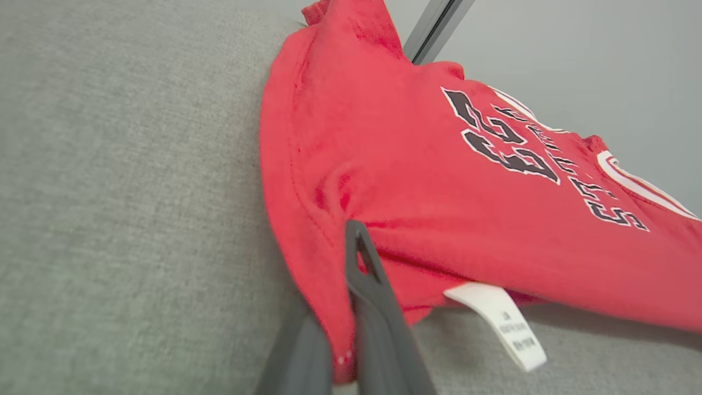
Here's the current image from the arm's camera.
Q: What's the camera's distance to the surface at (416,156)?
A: Around 17.2 cm.
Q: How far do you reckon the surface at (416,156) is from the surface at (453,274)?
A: Around 6.5 cm.
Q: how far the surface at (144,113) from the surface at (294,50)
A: Around 9.7 cm.
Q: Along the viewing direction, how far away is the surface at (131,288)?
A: Around 9.0 cm.
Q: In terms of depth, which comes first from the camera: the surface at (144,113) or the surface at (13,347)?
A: The surface at (13,347).
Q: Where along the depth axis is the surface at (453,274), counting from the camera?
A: Around 13.2 cm.
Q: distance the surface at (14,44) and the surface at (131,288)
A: Around 11.6 cm.
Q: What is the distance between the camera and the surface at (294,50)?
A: Around 19.9 cm.
